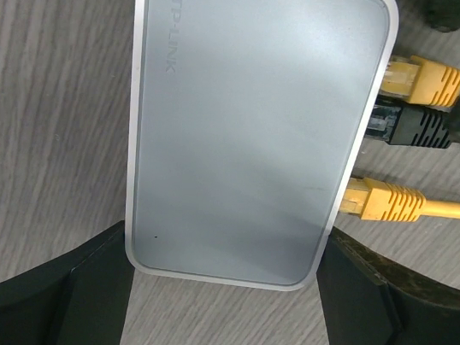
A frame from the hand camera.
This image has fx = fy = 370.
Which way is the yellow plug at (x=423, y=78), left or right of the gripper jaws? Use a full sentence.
To bring the tool in line with the yellow plug at (x=423, y=78), nudge it right.

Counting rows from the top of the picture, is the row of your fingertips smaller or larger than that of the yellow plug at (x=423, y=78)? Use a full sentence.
The row number is larger for the fingertips.

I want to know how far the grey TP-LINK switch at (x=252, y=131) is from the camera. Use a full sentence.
The grey TP-LINK switch at (x=252, y=131) is at a depth of 4.3 in.

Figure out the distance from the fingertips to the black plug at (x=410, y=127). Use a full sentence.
The straight-line distance between the gripper tips and the black plug at (x=410, y=127) is 3.1 in.

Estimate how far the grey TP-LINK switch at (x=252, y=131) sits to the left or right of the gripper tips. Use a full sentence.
The left/right gap between the gripper fingers and the grey TP-LINK switch at (x=252, y=131) measures 0.4 in right.

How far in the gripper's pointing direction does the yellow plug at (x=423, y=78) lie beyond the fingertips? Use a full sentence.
Looking down the gripper's axis, the fingertips are behind the yellow plug at (x=423, y=78) by 0.6 in.

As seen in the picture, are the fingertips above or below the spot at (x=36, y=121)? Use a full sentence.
The fingertips appear below the spot at (x=36, y=121) in the picture.

